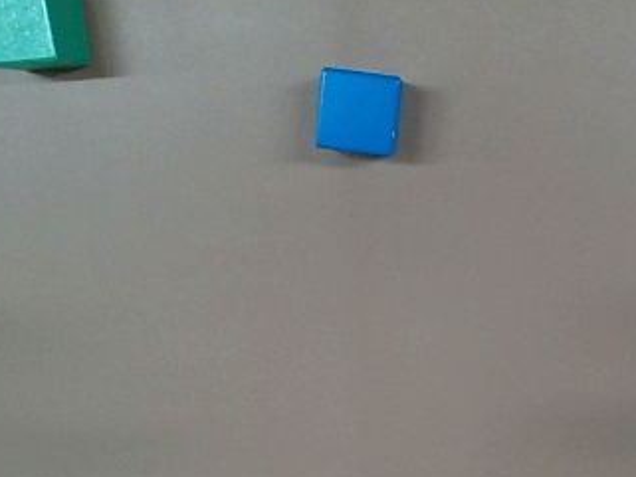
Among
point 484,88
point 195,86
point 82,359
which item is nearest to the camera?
point 484,88

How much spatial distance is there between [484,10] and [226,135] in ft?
0.642

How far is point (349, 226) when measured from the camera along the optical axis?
557mm

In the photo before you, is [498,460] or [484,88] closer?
[484,88]

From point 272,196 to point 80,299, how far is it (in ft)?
0.549

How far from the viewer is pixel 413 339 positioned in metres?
0.560

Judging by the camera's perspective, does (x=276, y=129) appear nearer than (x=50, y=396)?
Yes

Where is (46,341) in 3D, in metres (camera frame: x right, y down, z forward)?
(-0.204, 0.080, 0.608)

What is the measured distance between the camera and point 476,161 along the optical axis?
1.755ft

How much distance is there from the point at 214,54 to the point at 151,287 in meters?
0.174

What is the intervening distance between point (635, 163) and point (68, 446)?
48.0 centimetres

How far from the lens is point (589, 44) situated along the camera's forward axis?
0.512m

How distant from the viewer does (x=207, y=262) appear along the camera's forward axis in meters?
0.578

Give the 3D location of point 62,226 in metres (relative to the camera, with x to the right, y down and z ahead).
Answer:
(-0.184, -0.007, 0.592)

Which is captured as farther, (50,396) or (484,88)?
(50,396)

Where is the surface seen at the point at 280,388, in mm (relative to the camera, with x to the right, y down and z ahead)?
(-28, 115, 582)

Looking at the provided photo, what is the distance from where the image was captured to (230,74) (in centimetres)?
55.6

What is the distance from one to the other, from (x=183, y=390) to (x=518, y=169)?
0.300 metres

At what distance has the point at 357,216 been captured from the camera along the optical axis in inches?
21.84

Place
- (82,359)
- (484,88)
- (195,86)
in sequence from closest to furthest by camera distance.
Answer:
(484,88), (195,86), (82,359)

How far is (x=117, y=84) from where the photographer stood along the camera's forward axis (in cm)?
57.0

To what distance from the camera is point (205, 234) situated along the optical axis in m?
0.575

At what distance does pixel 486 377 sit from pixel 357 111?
0.215 m
